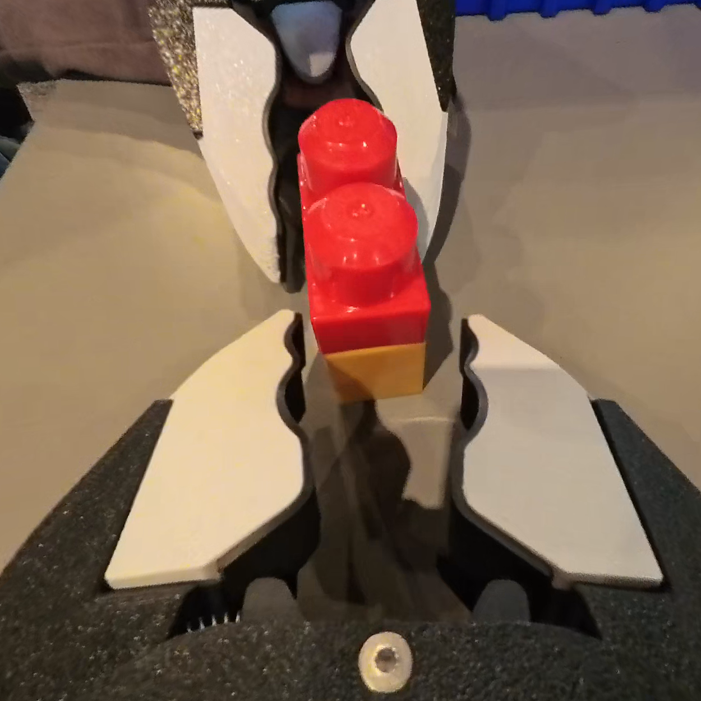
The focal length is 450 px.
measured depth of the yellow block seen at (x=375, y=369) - 14.0 centimeters
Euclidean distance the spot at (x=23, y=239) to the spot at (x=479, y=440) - 23.3 centimeters
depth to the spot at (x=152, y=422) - 8.9 centimeters
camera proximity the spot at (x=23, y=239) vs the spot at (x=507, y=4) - the spot at (x=23, y=239)
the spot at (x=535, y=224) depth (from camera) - 19.5 centimeters
